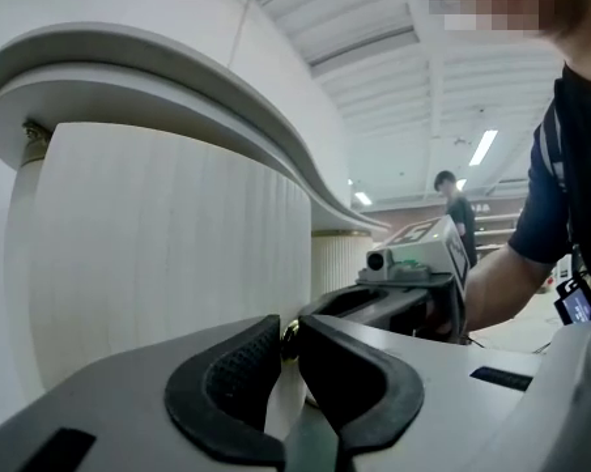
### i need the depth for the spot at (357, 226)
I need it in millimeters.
640 millimeters

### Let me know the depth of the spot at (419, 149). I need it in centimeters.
318.2 centimeters

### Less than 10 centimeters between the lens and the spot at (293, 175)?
no

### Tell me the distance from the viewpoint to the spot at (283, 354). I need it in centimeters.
10.9 centimeters

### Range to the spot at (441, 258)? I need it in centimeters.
14.8 centimeters

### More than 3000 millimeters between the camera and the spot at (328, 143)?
no

